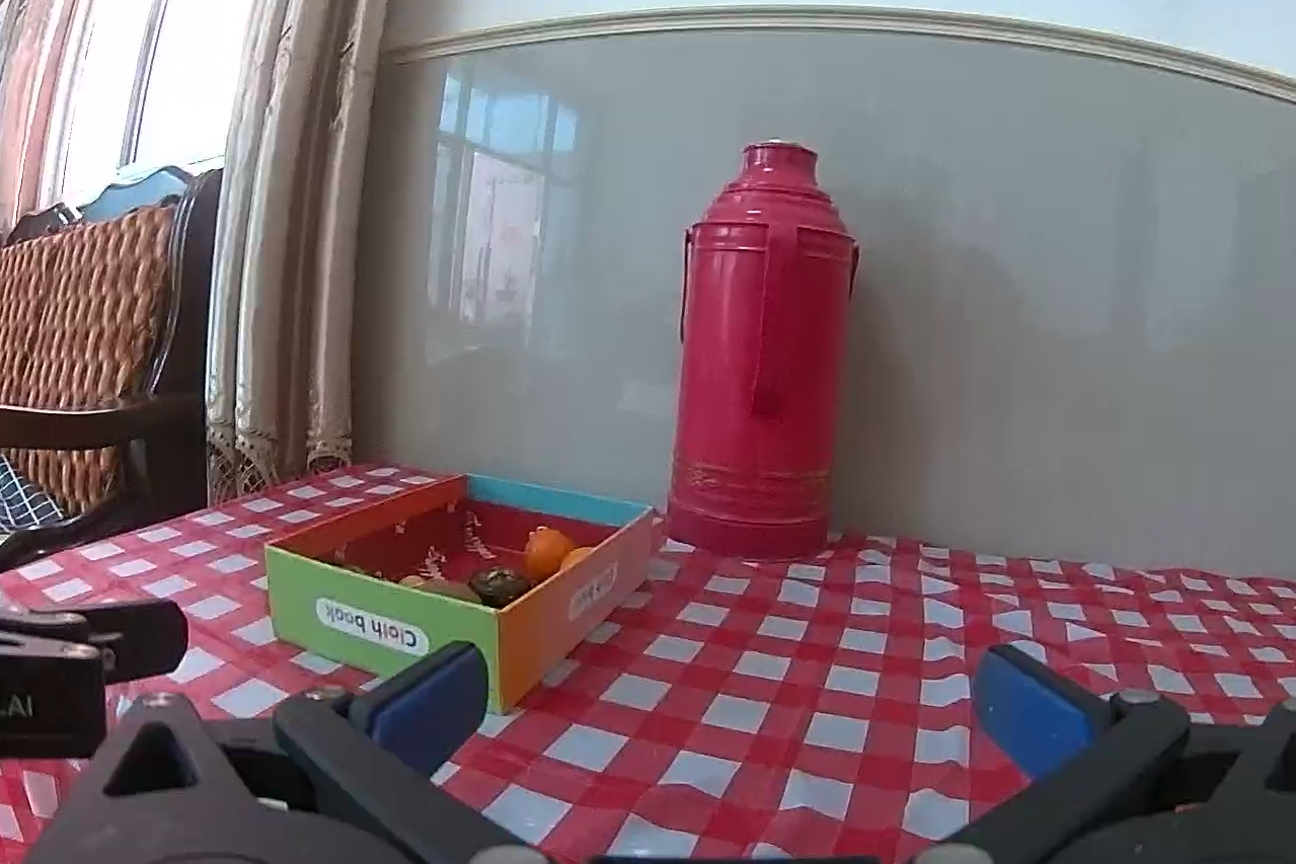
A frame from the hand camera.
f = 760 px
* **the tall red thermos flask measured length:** 365 mm.
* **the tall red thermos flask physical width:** 138 mm.
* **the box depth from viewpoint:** 580 mm.
